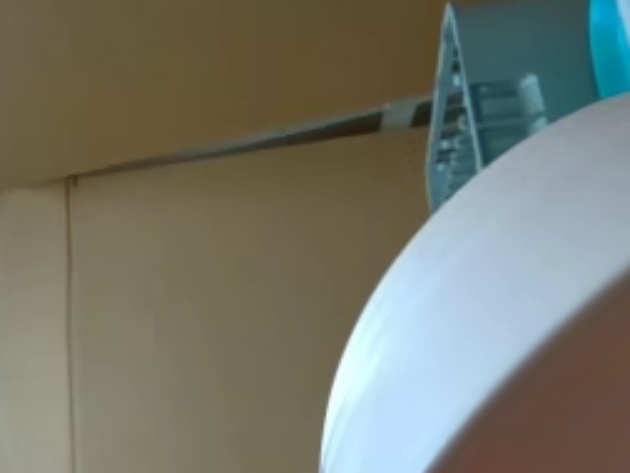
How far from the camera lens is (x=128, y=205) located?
1267mm

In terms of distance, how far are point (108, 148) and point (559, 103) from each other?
67.1 cm

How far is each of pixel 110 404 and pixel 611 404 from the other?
3.739 ft

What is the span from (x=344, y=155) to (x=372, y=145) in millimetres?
46

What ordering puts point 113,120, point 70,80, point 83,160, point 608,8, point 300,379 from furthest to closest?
point 300,379 → point 83,160 → point 113,120 → point 70,80 → point 608,8

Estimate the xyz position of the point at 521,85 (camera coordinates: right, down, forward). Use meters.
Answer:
(0.140, -0.102, 0.545)

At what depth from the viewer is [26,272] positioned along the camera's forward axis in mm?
1246

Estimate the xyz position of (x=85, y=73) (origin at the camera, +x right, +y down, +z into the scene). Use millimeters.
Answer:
(-238, -170, 841)

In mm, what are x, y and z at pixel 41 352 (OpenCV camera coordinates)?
(-410, 174, 1216)

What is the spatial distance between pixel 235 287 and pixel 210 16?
547 millimetres

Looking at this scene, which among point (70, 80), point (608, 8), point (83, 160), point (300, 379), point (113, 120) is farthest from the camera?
point (300, 379)

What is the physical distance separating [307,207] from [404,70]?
34.7 centimetres

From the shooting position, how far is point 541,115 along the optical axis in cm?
53.8

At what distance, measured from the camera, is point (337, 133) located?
1276 millimetres

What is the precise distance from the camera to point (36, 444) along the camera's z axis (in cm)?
118.5

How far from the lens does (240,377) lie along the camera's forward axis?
119.3 cm

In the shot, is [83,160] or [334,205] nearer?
[83,160]

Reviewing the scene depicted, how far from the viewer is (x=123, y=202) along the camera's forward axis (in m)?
1.269

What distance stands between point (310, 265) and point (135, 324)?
0.908 feet

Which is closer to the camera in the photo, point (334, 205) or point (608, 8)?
point (608, 8)

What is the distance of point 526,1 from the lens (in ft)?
1.826

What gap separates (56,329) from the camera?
1.224 meters
